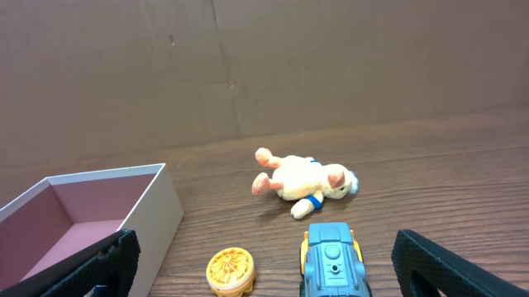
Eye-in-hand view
- the box located at 78,206 sideways correction: Left: 29.1 cm
- the yellow ribbed toy located at 230,272 above/below tool axis (wrist cam): Down: 16.5 cm
- the box located at 78,206 along-axis offset from the fingertips: 26.8 cm
- forward gap from fingertips along the tool axis to the yellow ribbed toy located at 230,272: 12.9 cm
- side offset from the gripper to the yellow ribbed toy located at 230,272: Left: 3.4 cm
